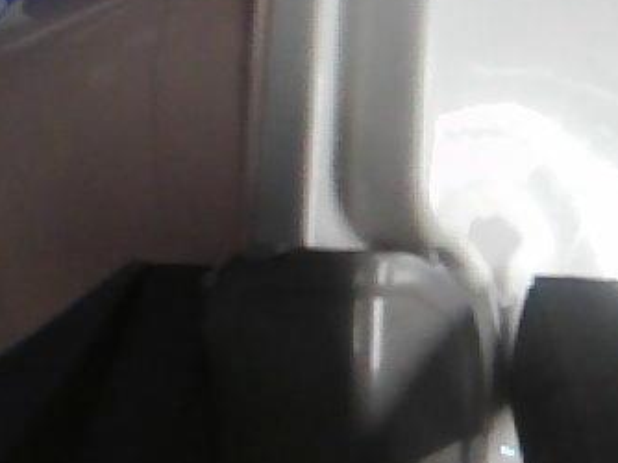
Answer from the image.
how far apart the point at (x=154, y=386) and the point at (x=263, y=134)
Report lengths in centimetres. 3.8
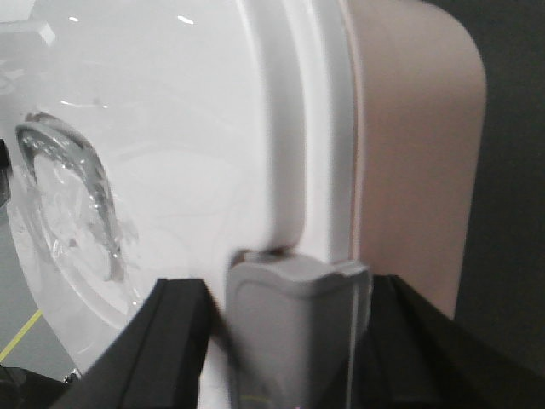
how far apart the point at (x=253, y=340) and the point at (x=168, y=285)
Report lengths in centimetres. 2.4
